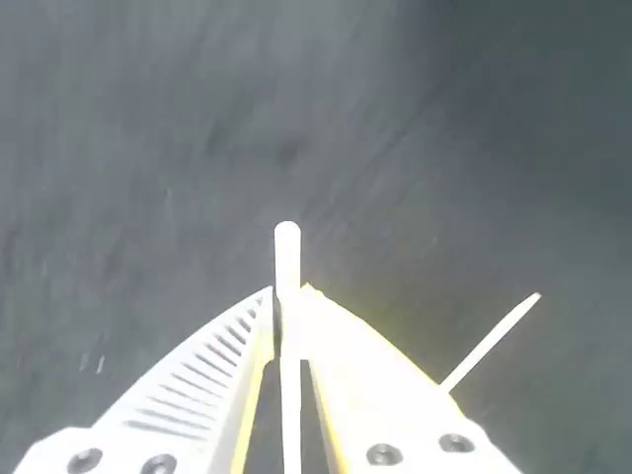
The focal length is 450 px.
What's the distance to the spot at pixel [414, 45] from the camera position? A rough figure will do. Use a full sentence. The distance between the lens and the spot at pixel [414, 45] is 11 in.
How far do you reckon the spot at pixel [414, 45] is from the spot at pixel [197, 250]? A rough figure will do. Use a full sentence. The distance of the spot at pixel [414, 45] from the spot at pixel [197, 250] is about 7 in.
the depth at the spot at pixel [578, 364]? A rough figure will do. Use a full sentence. The scene depth at the spot at pixel [578, 364] is 11 in.
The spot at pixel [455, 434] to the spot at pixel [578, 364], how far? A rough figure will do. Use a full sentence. The vector from the spot at pixel [455, 434] to the spot at pixel [578, 364] has a length of 10 in.
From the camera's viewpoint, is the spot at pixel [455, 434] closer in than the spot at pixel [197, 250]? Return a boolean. True
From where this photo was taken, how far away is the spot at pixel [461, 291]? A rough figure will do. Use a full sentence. From the lens, the spot at pixel [461, 291] is about 10 in away.
